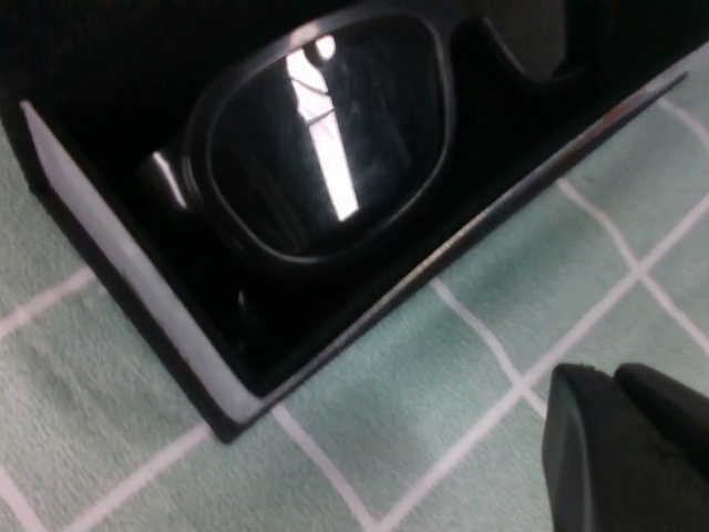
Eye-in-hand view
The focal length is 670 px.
- Taking depth into account, what's the distance between the spot at (419,437) and the spot at (312,470)? Measure in cm. Answer in a sentence.
- As the crow flies, the spot at (419,437) to the spot at (312,470) is 2.2cm.
- How far into the scene is the spot at (687,177), counting from the camera? Measure in cm. Answer in a sentence.
- From where the picture was taken, the spot at (687,177) is about 17.1cm away.
- please estimate depth for the spot at (669,275)
Measure in cm. Answer in a sentence.
- The distance from the camera to the spot at (669,275) is 16.0cm.
- Work out how far the spot at (260,416) is from the camera's viewpoint. Measure in cm. Answer in a sentence.
- Along the camera's viewing axis, the spot at (260,416) is 12.4cm out.
